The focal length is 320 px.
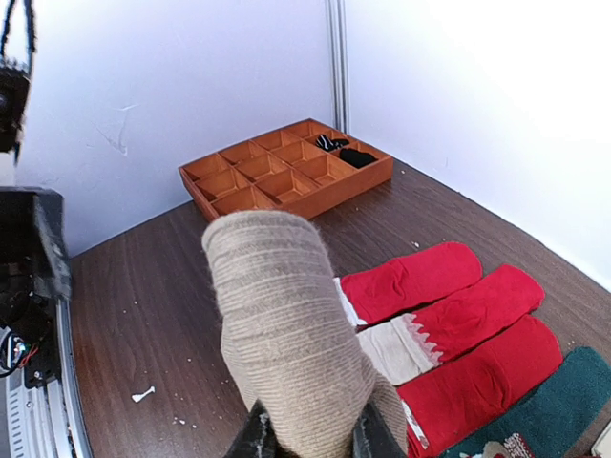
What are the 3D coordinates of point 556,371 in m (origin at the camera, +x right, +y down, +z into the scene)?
(0.291, 0.172, 0.280)

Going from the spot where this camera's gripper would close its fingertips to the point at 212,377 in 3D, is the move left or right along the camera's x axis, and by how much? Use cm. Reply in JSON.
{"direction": "left", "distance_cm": 11.5}

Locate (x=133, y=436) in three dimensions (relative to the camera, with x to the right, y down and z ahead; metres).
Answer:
(-0.199, 0.236, 0.275)

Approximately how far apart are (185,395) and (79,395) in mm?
158

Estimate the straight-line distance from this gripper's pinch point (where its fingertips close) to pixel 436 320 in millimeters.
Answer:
315

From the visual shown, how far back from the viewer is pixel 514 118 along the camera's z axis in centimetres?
43.2

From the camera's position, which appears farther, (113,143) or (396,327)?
(113,143)

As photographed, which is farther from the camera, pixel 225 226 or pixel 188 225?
pixel 188 225

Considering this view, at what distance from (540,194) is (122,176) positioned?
76.2 cm

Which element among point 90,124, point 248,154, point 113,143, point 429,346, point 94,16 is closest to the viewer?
point 429,346

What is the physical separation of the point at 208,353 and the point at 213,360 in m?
0.012

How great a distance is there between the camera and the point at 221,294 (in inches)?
2.85

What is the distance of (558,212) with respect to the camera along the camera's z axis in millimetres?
423

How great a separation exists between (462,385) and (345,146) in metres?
0.487

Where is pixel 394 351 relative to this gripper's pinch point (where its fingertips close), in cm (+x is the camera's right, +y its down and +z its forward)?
(9.3, 8.5, 24.5)

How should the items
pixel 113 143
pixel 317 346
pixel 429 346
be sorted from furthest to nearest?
pixel 113 143, pixel 429 346, pixel 317 346

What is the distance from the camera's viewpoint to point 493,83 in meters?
0.436

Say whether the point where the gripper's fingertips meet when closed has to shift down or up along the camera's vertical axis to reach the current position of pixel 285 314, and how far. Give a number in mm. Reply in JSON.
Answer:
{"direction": "up", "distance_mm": 36}

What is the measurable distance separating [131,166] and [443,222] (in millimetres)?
586

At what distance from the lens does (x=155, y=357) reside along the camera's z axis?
1.173ft

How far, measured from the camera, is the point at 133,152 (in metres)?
0.553

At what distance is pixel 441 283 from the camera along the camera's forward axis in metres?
0.406

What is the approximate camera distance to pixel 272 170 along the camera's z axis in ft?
2.156

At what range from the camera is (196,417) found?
11.76 inches

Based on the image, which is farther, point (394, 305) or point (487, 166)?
point (487, 166)

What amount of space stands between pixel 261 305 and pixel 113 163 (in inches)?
24.13

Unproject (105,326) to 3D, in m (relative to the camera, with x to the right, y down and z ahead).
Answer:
(-0.298, 0.146, 0.393)
